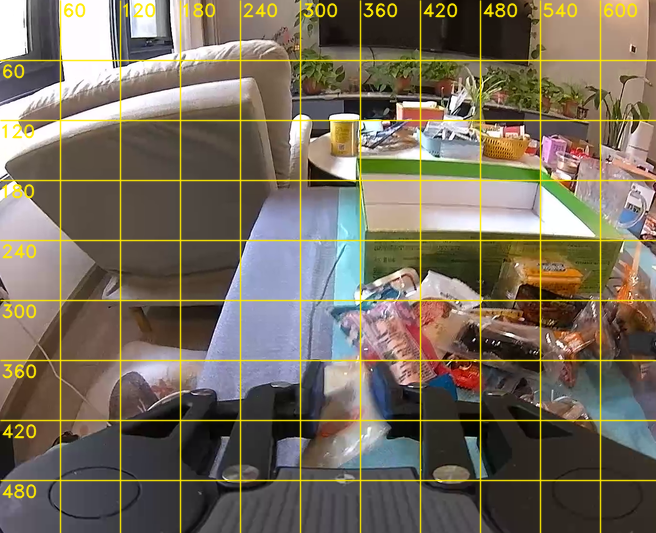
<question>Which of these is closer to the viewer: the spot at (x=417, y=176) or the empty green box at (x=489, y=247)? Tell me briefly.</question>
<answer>The empty green box at (x=489, y=247), it seems.</answer>
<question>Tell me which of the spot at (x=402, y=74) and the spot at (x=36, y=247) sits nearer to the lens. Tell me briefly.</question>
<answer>Closer: the spot at (x=36, y=247)</answer>
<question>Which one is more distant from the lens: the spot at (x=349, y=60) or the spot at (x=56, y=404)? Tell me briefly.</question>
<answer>I think the spot at (x=349, y=60).</answer>
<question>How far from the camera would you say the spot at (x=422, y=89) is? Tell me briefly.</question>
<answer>Looks like 228.0 cm.</answer>
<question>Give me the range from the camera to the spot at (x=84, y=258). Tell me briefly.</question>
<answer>The spot at (x=84, y=258) sits about 118.6 cm away.</answer>
